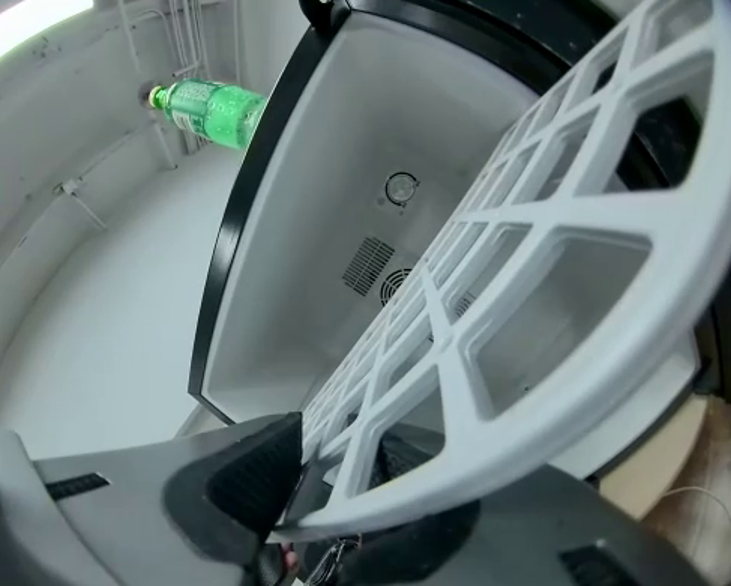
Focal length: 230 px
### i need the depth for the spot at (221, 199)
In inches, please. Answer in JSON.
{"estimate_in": 52.9}

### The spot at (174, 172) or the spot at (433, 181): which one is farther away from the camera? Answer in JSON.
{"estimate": "spot at (174, 172)"}

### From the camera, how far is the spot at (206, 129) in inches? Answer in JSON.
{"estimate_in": 6.2}

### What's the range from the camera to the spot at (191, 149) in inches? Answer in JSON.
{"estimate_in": 55.9}

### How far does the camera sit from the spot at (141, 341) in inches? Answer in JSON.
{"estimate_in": 33.8}

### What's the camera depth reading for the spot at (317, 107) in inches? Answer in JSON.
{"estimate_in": 4.6}

